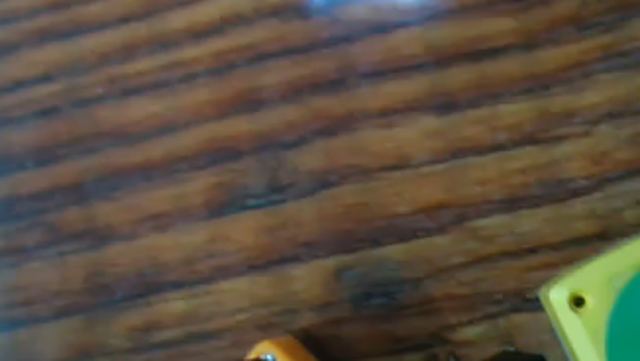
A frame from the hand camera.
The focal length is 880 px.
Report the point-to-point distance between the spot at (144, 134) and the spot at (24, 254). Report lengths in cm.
7.1
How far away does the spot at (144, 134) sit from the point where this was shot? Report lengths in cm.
39.3
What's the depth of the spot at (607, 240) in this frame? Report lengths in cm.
35.1
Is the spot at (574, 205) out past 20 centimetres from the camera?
Yes.
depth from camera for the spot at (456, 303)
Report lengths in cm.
36.0
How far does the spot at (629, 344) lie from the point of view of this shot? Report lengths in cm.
26.7
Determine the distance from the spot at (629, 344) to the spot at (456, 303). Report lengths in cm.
10.1
